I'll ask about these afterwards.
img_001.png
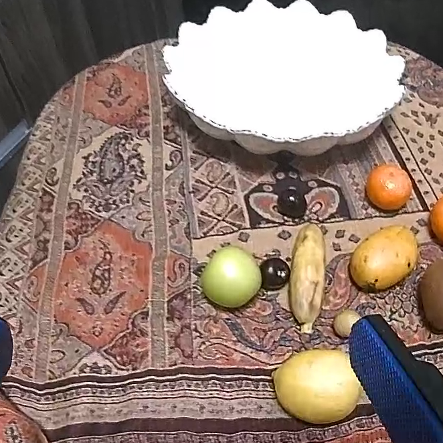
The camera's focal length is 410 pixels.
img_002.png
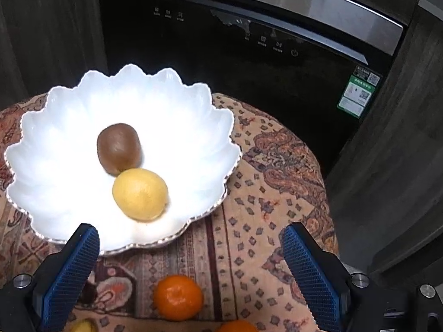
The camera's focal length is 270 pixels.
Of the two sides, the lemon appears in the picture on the left.
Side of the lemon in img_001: right.
